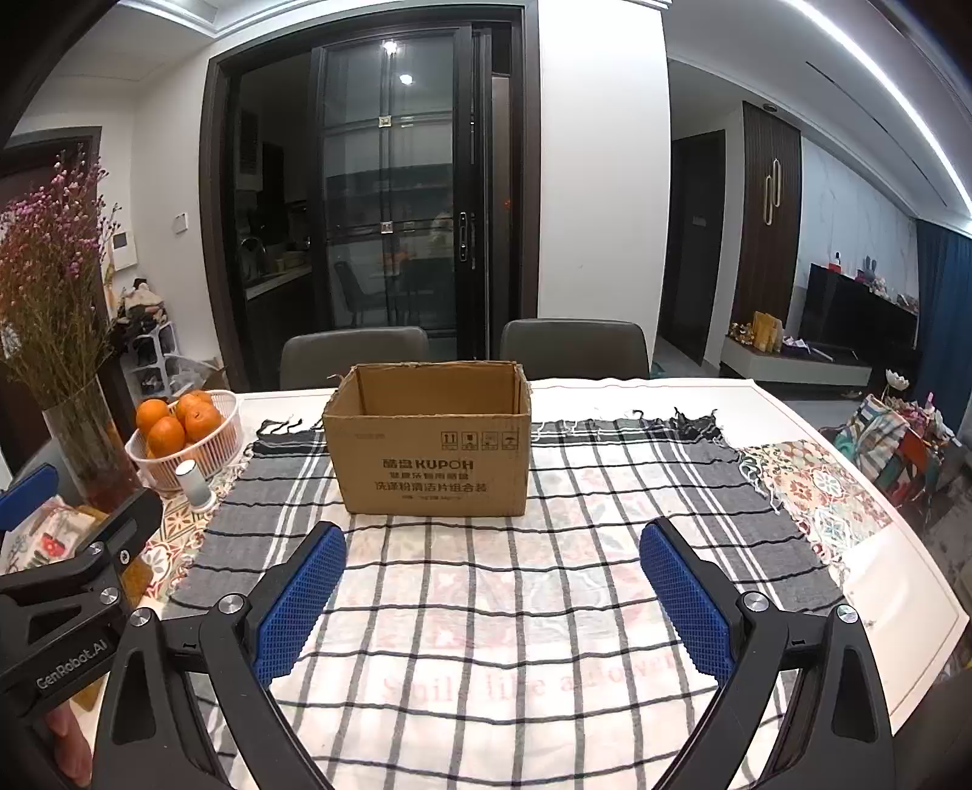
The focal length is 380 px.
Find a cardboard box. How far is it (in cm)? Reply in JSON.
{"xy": [428, 446], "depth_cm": 40.5}
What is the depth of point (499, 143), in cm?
133.3
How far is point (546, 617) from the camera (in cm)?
33.7
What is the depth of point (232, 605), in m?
0.064
